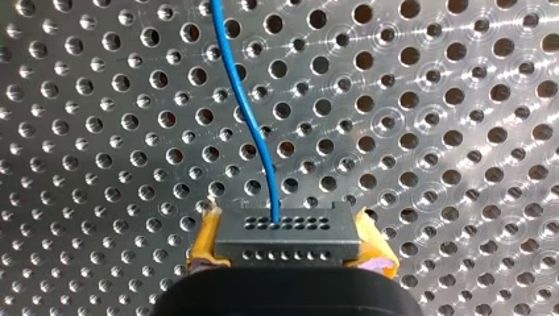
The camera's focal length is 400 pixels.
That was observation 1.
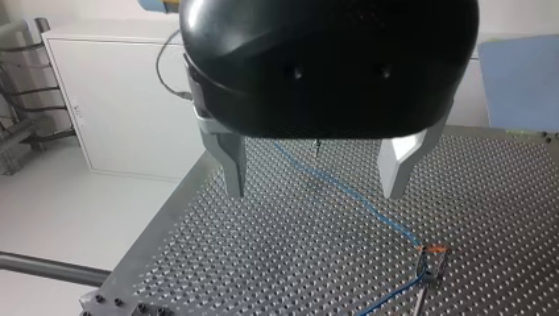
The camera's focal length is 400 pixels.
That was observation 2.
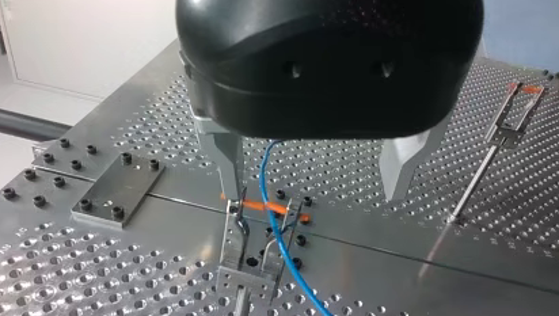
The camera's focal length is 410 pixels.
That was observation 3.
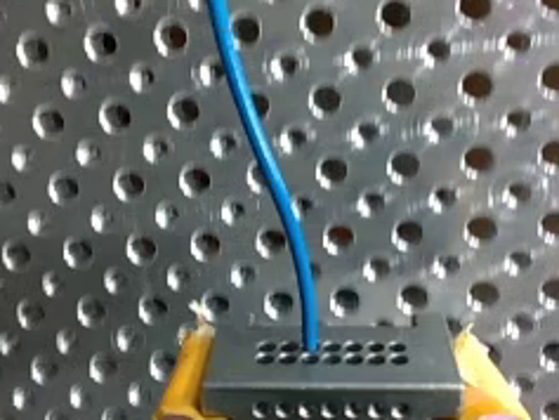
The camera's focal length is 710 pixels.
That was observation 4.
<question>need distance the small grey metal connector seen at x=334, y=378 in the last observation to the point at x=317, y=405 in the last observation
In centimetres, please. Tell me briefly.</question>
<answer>About 0.5 cm apart.</answer>
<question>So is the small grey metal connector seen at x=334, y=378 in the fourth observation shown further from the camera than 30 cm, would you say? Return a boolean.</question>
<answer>False</answer>
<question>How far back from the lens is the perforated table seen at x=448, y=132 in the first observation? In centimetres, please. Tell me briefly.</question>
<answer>The depth is 19.3 cm.</answer>
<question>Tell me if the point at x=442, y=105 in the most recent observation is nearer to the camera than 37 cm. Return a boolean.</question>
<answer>True</answer>
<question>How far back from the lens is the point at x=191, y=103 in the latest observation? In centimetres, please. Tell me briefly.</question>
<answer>Looks like 20.3 cm.</answer>
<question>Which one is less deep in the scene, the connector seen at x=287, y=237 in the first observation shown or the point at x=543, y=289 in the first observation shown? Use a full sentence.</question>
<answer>The connector seen at x=287, y=237 in the first observation shown is nearer the lens.</answer>
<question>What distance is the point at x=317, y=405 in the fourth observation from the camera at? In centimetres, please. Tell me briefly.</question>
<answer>Maybe 11.9 cm.</answer>
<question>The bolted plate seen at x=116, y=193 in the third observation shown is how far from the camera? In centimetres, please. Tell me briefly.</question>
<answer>Somewhere near 40.3 cm.</answer>
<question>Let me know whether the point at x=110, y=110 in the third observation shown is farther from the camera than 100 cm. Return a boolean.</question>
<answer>False</answer>
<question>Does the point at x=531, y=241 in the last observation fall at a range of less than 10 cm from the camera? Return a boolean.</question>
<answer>False</answer>
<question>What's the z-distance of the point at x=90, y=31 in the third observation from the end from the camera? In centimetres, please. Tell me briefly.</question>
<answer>Close to 171.8 cm.</answer>
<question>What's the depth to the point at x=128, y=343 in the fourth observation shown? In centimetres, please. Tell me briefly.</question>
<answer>Depth: 22.7 cm.</answer>
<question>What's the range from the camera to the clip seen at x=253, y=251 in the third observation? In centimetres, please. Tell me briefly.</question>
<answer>Somewhere near 37.5 cm.</answer>
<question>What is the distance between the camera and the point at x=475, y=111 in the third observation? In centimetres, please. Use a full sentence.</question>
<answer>The point at x=475, y=111 in the third observation sits about 71.9 cm away.</answer>
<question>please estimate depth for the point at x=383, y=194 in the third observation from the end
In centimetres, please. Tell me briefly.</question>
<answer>78.4 cm or so.</answer>
